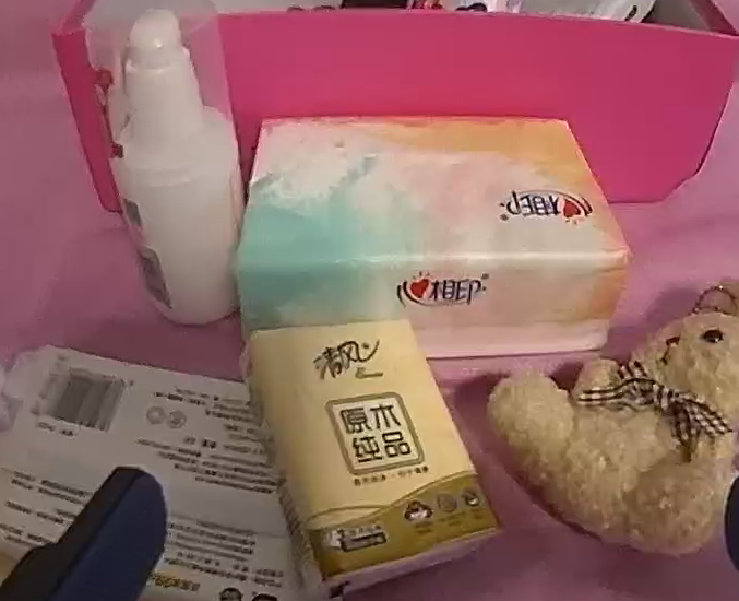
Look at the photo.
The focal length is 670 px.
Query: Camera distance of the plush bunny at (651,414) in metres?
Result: It's about 0.178 m away.
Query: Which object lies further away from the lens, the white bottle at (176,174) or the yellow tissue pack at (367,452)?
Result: The more distant is the white bottle.
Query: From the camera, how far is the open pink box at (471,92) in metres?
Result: Depth: 0.251 m.
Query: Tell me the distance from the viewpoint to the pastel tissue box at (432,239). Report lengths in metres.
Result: Approximately 0.203 m.
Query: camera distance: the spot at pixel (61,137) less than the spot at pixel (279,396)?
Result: no
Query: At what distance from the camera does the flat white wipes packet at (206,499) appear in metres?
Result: Maybe 0.187 m.
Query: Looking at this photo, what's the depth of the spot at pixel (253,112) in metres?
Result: Roughly 0.253 m.
